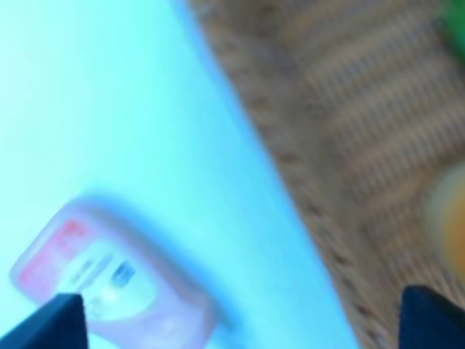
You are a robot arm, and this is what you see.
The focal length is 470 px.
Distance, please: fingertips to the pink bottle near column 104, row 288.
13.1cm
